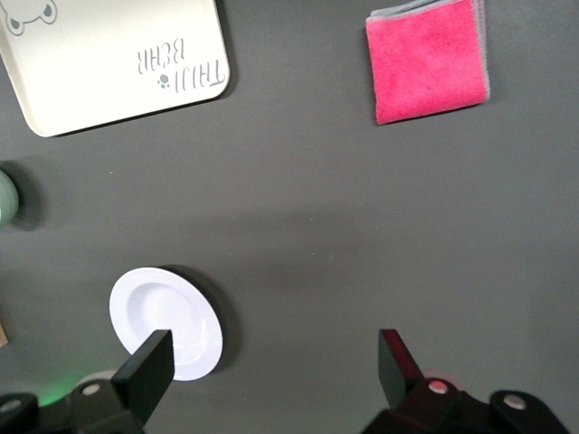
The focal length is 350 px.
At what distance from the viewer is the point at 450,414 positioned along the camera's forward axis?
94mm

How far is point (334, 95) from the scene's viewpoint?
43.9 centimetres

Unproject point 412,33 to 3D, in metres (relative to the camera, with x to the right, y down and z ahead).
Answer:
(0.134, -0.206, 0.387)

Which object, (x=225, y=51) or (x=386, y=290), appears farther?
(x=386, y=290)

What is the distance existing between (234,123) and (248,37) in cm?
11.0

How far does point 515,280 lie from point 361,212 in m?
0.213

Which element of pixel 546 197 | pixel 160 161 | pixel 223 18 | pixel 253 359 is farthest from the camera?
pixel 253 359

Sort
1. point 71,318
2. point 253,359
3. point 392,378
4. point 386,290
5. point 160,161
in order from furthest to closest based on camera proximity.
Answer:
point 71,318
point 253,359
point 160,161
point 386,290
point 392,378

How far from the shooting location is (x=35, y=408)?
101mm

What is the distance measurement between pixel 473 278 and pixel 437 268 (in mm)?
47

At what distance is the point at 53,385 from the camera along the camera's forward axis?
2.634 feet

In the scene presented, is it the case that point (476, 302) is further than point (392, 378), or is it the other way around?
point (476, 302)

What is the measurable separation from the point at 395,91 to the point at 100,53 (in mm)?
426

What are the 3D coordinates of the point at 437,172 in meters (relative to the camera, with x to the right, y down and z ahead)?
(0.179, -0.057, 0.432)

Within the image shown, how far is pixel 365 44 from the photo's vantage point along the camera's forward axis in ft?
1.354

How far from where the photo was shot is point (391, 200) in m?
0.458

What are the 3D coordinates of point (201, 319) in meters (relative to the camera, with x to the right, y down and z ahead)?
(-0.153, 0.170, 0.587)

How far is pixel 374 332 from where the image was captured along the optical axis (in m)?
0.523

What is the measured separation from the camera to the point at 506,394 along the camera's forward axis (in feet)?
0.326

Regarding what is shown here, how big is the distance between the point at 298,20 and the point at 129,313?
545mm

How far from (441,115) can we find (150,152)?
0.415 m

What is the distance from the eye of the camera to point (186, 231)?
0.564m

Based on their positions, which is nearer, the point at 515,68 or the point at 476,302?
the point at 515,68
